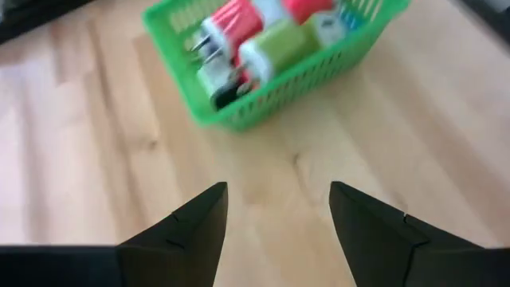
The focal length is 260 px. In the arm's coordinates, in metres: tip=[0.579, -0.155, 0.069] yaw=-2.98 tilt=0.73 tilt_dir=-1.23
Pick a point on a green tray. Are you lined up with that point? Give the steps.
Green tray: at (279, 80)
Where the gripper would land if lowered straight down: (289, 210)
Gap right in the image ~ 0.000 m
Gap up in the image ~ 0.066 m
Image right, in the arm's axes = (cos(yaw), sin(yaw)) = (cos(-2.98), sin(-2.98)) = (-0.987, -0.161)
Image up, in the arm's axes = (-sin(yaw), cos(yaw)) = (0.161, -0.987)
Move = gap right * image right + gap up * image up = 0.000 * (-0.987, -0.161) + 0.066 * (0.161, -0.987) = (0.011, -0.065) m
Target = tip + move = (0.579, -0.155) + (0.011, -0.065) = (0.590, -0.220) m
Length of the move = sqrt(0.011**2 + (-0.065)**2) = 0.066 m
Lined up (within 0.02 m)? 0.066 >= 0.02, so no
